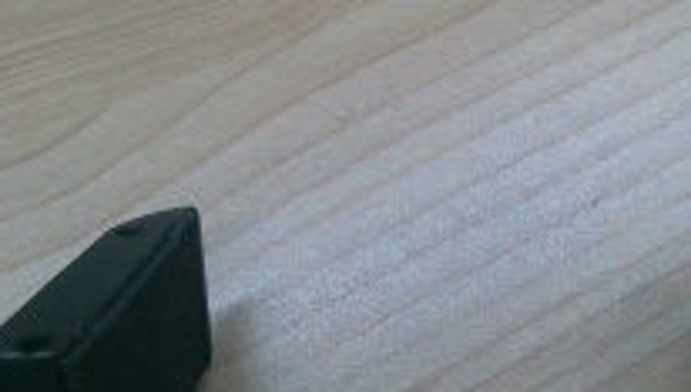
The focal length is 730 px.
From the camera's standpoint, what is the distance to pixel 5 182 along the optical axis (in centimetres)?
12.4

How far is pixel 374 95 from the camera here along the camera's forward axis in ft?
0.422

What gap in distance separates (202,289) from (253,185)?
33 mm

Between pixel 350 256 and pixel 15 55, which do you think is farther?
pixel 15 55

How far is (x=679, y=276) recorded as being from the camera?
108 millimetres

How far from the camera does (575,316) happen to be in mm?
106

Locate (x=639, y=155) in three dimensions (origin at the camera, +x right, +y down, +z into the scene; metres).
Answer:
(0.050, -0.007, 0.119)

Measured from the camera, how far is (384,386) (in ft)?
0.338

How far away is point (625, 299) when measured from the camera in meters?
0.107

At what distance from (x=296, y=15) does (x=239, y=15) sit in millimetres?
11

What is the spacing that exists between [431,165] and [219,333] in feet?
0.142

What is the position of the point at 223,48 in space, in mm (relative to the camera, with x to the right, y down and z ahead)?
(-22, -27, 136)

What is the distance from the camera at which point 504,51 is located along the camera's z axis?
132mm

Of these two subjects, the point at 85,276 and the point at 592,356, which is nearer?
the point at 85,276

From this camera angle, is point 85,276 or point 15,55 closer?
point 85,276

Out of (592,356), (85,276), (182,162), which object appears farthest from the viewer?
(182,162)

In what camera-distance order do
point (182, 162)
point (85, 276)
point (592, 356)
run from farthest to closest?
point (182, 162)
point (592, 356)
point (85, 276)

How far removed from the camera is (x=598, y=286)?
108 mm

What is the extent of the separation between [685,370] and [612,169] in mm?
35

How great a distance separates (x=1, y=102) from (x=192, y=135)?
35 mm

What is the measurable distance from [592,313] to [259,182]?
0.056 meters

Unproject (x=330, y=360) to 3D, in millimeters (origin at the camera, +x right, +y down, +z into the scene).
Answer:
(-2, 24, 106)

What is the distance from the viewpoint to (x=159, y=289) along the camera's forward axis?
7.9cm
